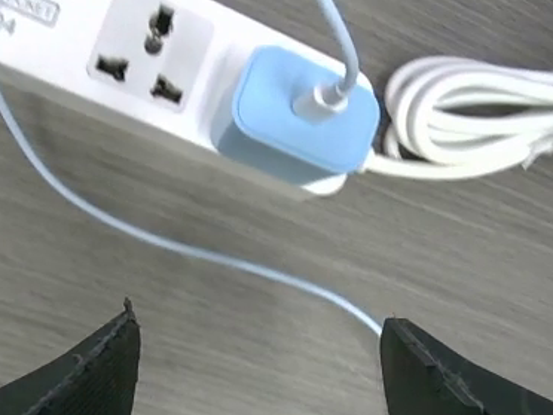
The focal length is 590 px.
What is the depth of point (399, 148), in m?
0.246
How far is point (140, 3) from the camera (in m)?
0.194
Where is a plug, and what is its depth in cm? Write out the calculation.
Pixel: (298, 148)
Endpoints: (234, 92), (367, 153)
Size in pixels = sqrt((367 - 234)^2 + (153 - 92)^2) = 146 px
Real size ≈ 4.7 cm
Distance = focal length * real size / size in pixels = 590 * 4.7 / 146 = 19.0 cm
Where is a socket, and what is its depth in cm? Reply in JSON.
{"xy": [92, 31], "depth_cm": 19.1}
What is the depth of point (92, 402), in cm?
10.9
